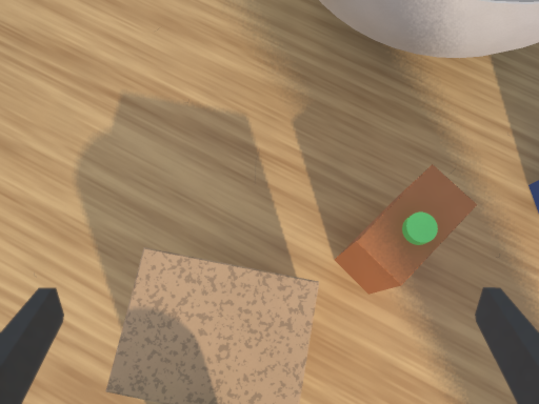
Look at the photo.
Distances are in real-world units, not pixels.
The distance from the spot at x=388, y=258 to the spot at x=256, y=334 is 0.080 m.
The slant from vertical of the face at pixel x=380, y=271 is 1°.
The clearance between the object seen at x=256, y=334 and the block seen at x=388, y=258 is 0.032 m.
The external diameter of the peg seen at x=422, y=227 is 0.016 m.
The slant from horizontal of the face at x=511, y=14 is 89°.
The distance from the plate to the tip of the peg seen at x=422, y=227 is 0.007 m.
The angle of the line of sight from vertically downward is 15°.
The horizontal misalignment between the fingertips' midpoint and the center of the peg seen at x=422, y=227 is 0.090 m.
